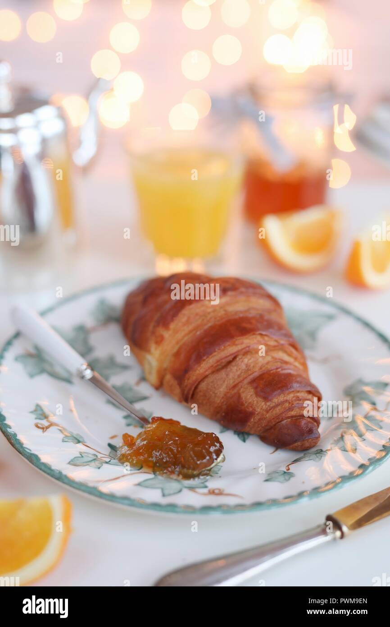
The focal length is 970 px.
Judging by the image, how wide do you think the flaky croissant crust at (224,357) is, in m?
It measures about 0.071 metres.
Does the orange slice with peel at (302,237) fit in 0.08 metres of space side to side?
Yes.
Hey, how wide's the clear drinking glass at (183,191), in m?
Approximately 0.074 metres.
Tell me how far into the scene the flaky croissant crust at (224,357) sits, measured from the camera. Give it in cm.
The depth is 50.3 centimetres.
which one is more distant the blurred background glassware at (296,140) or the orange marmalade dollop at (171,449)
That would be the blurred background glassware.
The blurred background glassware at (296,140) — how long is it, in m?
Somewhere around 0.095 metres.
